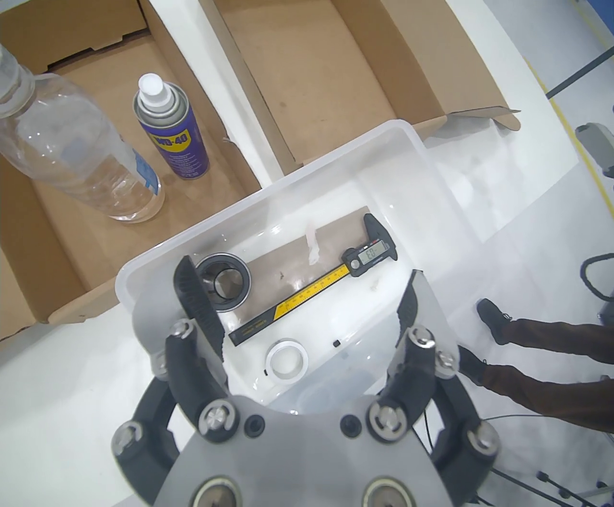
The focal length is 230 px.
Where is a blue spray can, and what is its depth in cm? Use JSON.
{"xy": [163, 110], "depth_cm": 17.0}
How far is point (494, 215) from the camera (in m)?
0.365
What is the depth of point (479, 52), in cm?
40.8
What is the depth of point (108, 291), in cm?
18.4
